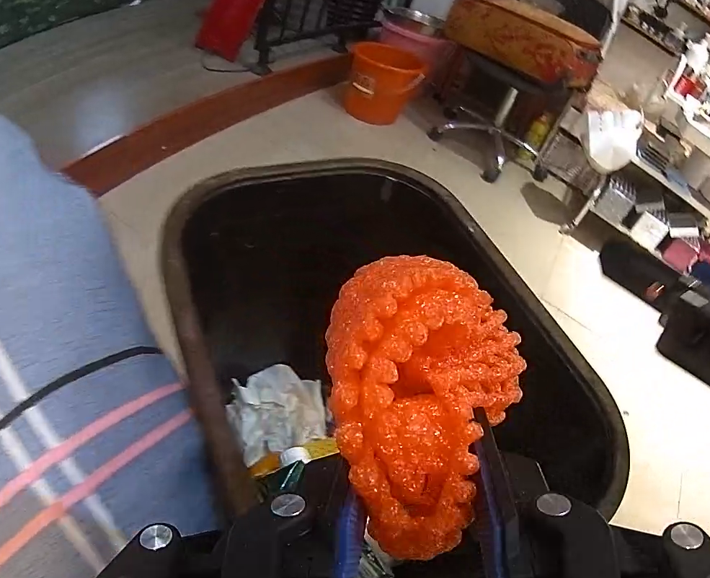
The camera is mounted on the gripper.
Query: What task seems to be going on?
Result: An item held by the gripper seems to be getting dropped into a trash bin.
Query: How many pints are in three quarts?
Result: Six pints
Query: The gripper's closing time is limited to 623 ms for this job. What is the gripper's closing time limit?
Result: The closing time limit is 623 ms.
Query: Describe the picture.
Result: A gripper holds a bumpy, bright orange object over an open black bin with some trash in it, in a cluttered room with a blue striped cloth on the left.
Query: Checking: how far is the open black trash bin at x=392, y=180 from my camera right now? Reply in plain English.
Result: Close to 326mm.
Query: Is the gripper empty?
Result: No, it is holding something.
